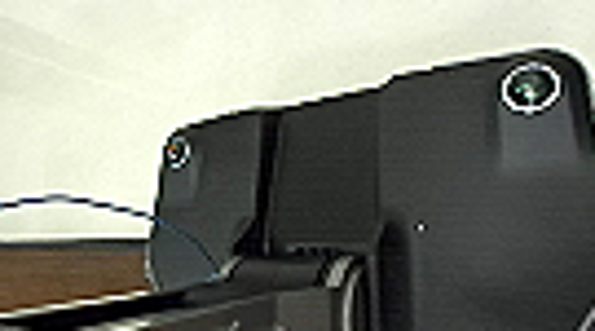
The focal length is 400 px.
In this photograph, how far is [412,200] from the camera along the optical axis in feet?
1.535

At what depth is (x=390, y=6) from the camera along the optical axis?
2.766 ft

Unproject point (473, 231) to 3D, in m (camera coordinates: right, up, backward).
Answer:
(0.192, -0.072, -0.431)

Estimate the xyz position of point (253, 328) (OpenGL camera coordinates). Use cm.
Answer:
(-3.5, -12.9, -31.3)

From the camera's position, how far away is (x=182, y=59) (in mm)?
1131

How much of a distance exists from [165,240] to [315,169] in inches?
11.45

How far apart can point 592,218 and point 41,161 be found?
1598 mm

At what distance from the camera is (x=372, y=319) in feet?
1.376

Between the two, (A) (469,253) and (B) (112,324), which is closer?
(B) (112,324)

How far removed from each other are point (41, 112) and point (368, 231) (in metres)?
1.441

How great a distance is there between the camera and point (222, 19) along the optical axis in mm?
1074

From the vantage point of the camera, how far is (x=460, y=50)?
0.761 m

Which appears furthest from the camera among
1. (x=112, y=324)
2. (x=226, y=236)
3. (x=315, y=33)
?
(x=315, y=33)

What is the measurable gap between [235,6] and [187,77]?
9.12 inches

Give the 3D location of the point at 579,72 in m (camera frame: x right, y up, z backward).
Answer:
(0.296, 0.097, -0.418)

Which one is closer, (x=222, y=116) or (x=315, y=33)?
(x=222, y=116)

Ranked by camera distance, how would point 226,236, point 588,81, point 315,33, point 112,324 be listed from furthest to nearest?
point 315,33, point 226,236, point 588,81, point 112,324

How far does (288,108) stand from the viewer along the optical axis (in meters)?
0.672

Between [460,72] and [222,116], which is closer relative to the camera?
[460,72]

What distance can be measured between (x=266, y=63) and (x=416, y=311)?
71.2 cm

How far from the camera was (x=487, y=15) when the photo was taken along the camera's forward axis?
2.448 feet

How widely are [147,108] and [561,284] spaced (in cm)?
109.6

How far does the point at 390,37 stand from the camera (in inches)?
32.83
